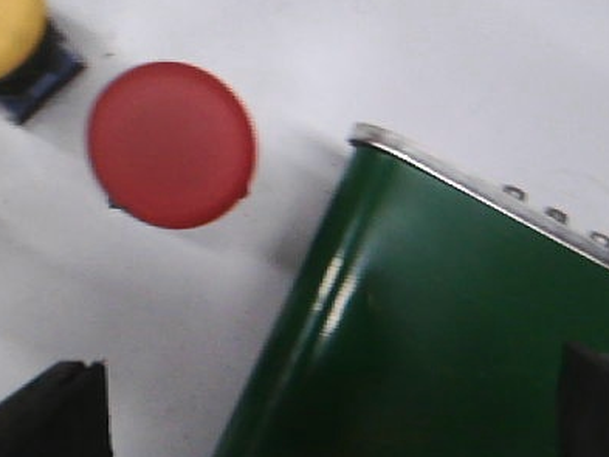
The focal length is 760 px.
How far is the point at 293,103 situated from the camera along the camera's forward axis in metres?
0.257

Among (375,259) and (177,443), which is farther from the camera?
(177,443)

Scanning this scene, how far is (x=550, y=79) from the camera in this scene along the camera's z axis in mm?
274

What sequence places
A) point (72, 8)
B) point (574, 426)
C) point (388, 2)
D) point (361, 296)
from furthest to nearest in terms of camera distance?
point (388, 2), point (72, 8), point (361, 296), point (574, 426)

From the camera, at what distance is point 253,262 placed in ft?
0.838

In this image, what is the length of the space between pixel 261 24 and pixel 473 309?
0.122m

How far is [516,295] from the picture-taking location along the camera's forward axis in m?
0.198

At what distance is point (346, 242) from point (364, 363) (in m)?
0.031

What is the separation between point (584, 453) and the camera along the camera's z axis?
0.106 meters

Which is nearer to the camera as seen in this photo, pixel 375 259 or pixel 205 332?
pixel 375 259

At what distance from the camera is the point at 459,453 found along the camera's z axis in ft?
0.645

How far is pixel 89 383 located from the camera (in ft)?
0.353

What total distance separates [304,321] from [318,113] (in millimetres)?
92

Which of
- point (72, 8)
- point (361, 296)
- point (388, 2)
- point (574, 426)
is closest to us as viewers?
point (574, 426)

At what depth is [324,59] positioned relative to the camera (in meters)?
0.259

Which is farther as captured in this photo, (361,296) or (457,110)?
(457,110)

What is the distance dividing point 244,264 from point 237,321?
1.9 centimetres

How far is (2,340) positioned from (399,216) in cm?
13.3

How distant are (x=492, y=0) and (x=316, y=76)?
70mm

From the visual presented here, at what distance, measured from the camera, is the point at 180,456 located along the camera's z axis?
251mm

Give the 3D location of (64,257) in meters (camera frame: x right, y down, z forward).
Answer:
(-0.076, 0.009, 0.244)

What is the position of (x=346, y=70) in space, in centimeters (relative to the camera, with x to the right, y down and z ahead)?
(1.4, -5.4, 26.0)

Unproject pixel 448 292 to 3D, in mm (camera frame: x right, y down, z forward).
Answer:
(37, 16, 194)
